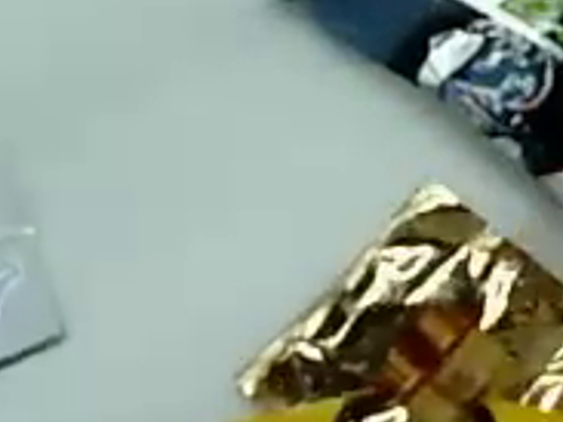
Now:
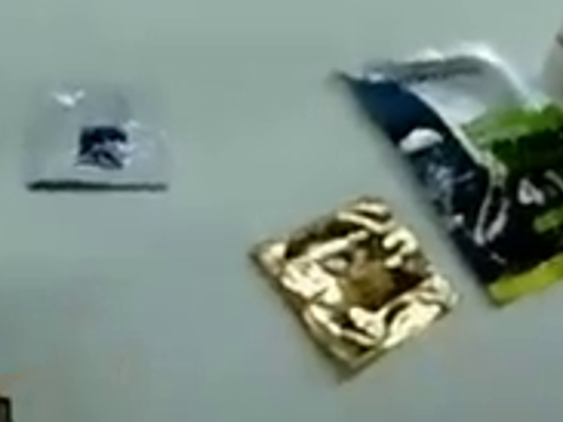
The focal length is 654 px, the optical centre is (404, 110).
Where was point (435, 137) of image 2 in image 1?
[469, 41]
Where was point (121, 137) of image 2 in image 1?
out of view
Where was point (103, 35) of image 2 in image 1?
out of view
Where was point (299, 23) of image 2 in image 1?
out of view
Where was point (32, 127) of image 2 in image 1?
out of view
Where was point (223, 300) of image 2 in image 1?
out of view
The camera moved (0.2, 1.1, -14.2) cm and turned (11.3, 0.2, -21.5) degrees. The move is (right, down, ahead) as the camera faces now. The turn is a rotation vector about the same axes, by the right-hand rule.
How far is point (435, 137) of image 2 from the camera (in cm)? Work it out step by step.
Same point in image 1: (469, 41)
Lens distortion: small
With the camera's turn undone = (469, 41) rotated by (-11.3, -0.2, 21.5) degrees = (464, 196)
Disparity in y = 196 - 137 = 59 px
Pixels from centre = 196 - 110 = 86 px
Depth = (focal length * move down - pixels from centre * move ahead) / disparity = (654 * 1.1 - 86 * (-14.2)) / 59 = (719.4 - (-1221.2)) / 59 = 1940.6 / 59 = 32.9 cm
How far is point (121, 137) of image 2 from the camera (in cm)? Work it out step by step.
Same point in image 1: out of view, so can't triangulate
Estimated depth: about 27.6 cm
